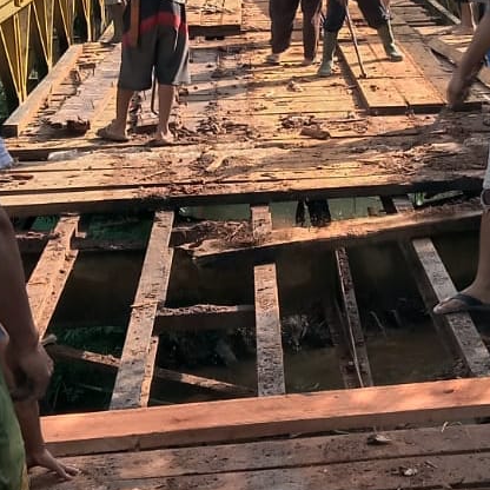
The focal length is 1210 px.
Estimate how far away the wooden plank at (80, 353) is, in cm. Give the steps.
Opposite edges: (43, 341), (118, 368)
Actual size ≈ 34.7 cm
Apparent size = sqrt((118 - 43)^2 + (368 - 341)^2) = 80 px
Distance = focal length * actual size / apparent size = 1210 * 34.7 / 80 = 524.8 cm
